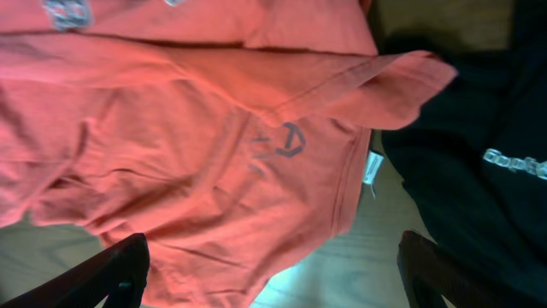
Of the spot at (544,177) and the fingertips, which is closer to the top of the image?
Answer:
the spot at (544,177)
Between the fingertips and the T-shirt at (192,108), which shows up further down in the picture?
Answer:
the fingertips
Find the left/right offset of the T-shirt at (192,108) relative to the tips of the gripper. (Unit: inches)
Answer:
left: 3 inches
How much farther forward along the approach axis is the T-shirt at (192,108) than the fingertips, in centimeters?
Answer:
23 centimeters
